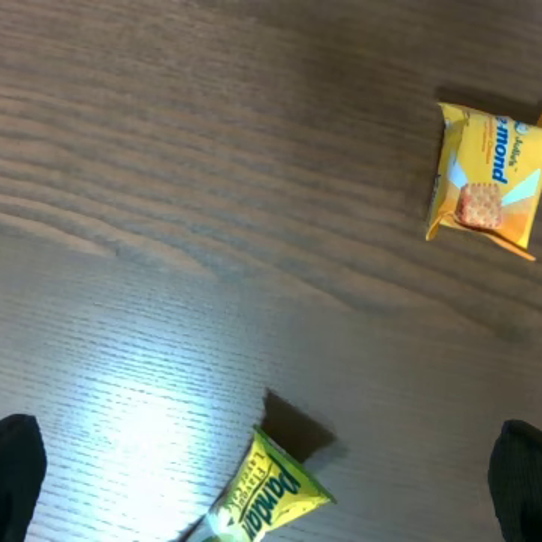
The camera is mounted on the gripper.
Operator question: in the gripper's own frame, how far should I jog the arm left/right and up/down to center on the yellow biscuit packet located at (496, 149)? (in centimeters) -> Right 11.5 cm; up 2.1 cm.
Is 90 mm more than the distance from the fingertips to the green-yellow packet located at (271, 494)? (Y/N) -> N.
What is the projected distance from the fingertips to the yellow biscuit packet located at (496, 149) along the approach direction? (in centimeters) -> 17.3 cm.
